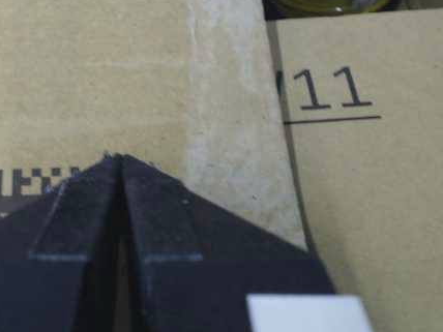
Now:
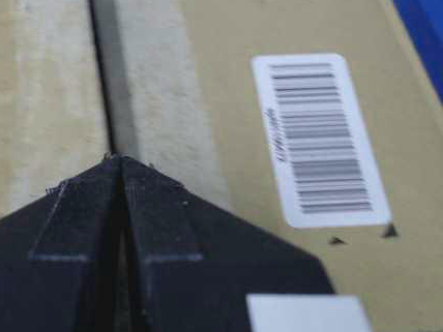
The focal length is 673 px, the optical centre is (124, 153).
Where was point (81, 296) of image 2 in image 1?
on the gripper
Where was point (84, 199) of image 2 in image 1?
on the gripper
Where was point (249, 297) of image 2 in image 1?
on the gripper
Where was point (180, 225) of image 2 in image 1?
on the gripper
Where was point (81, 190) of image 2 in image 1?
on the gripper
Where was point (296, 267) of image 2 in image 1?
on the gripper
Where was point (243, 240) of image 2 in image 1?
on the gripper
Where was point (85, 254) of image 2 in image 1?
on the gripper
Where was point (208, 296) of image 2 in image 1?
on the gripper
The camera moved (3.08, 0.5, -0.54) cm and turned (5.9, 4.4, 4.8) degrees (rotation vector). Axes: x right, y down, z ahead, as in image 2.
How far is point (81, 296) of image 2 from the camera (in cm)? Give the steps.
In image 1: it moves with the camera, so can't triangulate
Estimated depth ≈ 8.8 cm
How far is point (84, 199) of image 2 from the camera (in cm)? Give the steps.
In image 1: it moves with the camera, so can't triangulate
Estimated depth ≈ 12.6 cm
